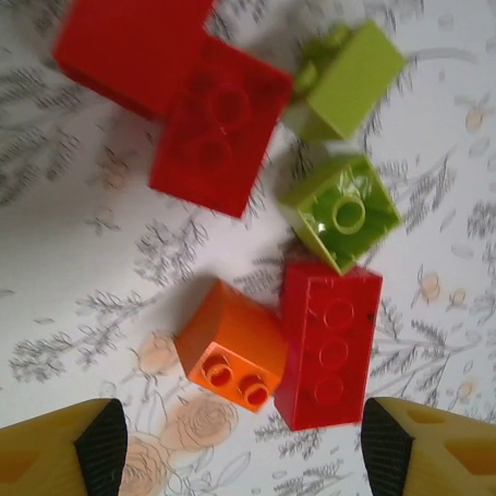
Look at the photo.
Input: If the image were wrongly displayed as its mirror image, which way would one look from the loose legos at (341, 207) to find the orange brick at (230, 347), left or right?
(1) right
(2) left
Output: (1)
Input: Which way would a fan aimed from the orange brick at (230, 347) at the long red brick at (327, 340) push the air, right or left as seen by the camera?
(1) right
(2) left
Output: (1)
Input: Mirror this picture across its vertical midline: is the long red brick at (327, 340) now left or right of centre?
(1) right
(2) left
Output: (2)
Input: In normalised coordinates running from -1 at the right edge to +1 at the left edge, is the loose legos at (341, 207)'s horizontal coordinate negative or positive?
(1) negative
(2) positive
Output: (1)
